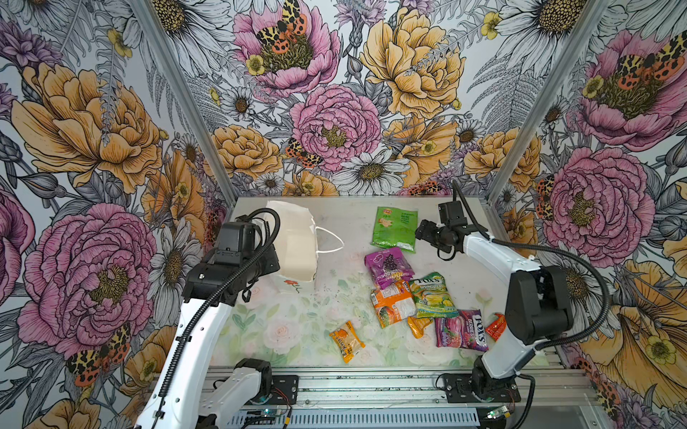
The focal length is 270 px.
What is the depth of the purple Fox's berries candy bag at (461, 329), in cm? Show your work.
Edges: (461, 311), (461, 347)
True size ≈ 10.8 cm
Size in the image = 347 - 311 = 36 px
Distance = focal length × true size / size in the image = 270 × 10.8 / 36 = 81.0 cm
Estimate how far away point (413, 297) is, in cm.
90.7
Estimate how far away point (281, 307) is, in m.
0.90
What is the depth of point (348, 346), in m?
0.81
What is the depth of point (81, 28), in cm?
56.5
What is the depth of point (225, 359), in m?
0.80
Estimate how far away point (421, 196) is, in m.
1.29
